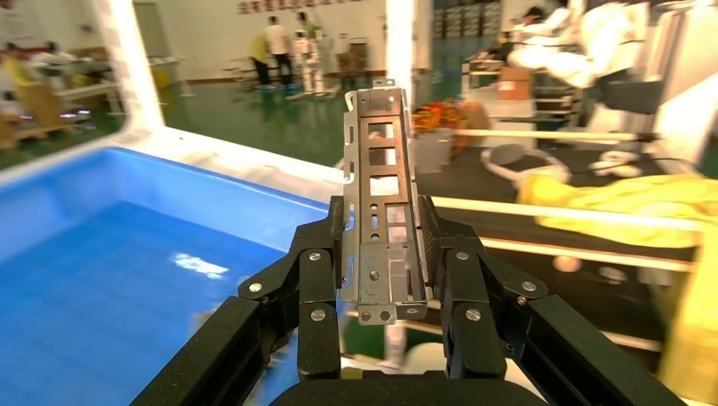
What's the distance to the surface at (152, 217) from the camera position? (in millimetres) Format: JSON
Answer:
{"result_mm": 450}
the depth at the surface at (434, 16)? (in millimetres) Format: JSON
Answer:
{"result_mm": 5311}
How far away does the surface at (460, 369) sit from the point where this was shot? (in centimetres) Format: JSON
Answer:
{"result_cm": 8.4}
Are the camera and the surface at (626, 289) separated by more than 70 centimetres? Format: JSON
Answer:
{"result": true}
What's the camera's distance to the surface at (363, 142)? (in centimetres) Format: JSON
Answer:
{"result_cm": 18.2}
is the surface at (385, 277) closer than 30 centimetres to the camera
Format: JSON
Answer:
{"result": true}
